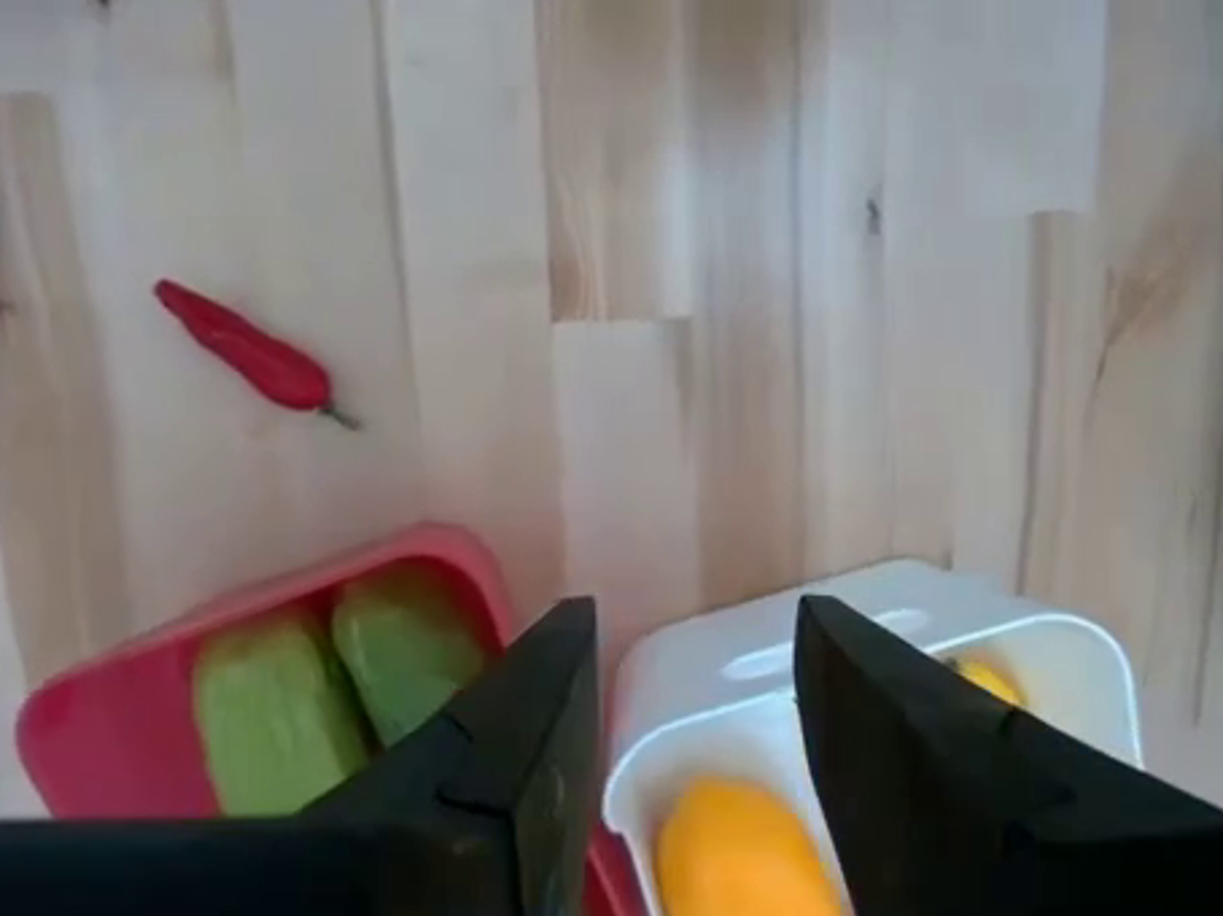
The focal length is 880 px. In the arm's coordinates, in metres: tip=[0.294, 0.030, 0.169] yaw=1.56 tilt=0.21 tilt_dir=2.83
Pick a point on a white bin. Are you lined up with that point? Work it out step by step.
White bin: at (1078, 656)
Where the gripper would land: (616, 467)
Error right in the picture ~ 0.120 m
Error up in the picture ~ -0.043 m
Picture right, in the arm's axes = (cos(yaw), sin(yaw)) = (cos(1.56), sin(1.56)) = (0.011, 1.000)
Picture up, in the arm's axes = (-sin(yaw), cos(yaw)) = (-1.000, 0.011)
Move = error right * picture right + error up * picture up = 0.120 * (0.011, 1.000) + (-0.043) * (-1.000, 0.011) = (0.044, 0.120) m
New position = tip + move = (0.294, 0.030) + (0.044, 0.120) = (0.338, 0.150) m
Distance to move = sqrt(0.044**2 + 0.120**2) = 0.128 m
Lined up (within 0.02 m)? 0.128 >= 0.02, so no
